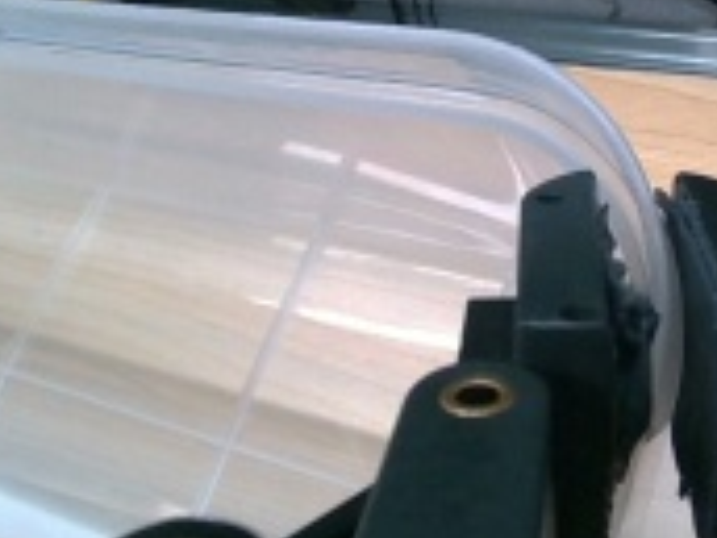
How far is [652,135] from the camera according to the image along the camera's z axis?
0.26 metres

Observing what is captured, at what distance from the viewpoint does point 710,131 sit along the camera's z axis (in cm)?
25.5

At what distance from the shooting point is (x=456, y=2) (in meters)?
1.37

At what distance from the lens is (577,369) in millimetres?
75
